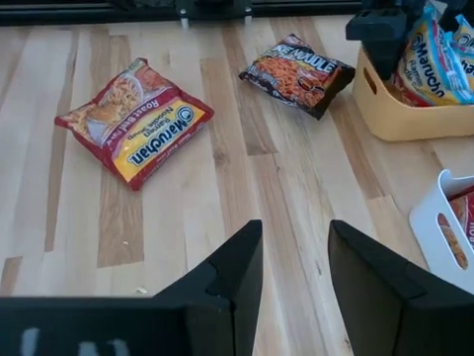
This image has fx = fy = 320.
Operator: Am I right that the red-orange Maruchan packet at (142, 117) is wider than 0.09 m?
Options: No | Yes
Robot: Yes
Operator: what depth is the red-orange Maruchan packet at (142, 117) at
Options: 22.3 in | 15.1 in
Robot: 15.1 in
